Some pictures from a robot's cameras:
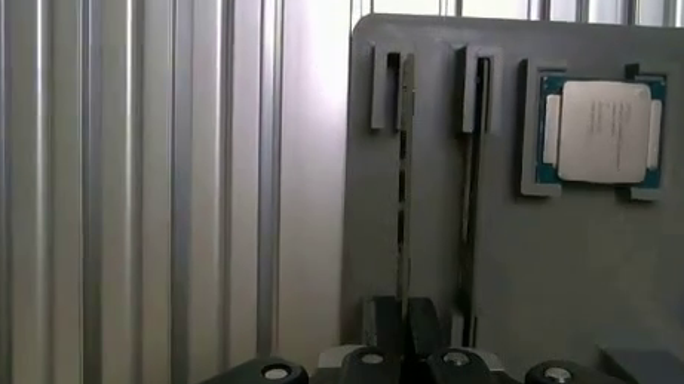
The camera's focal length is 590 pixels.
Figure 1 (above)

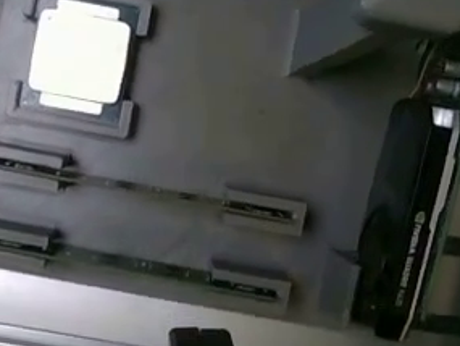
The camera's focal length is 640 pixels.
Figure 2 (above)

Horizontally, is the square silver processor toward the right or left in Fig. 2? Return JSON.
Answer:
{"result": "left"}
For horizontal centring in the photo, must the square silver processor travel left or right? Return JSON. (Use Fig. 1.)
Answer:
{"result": "left"}
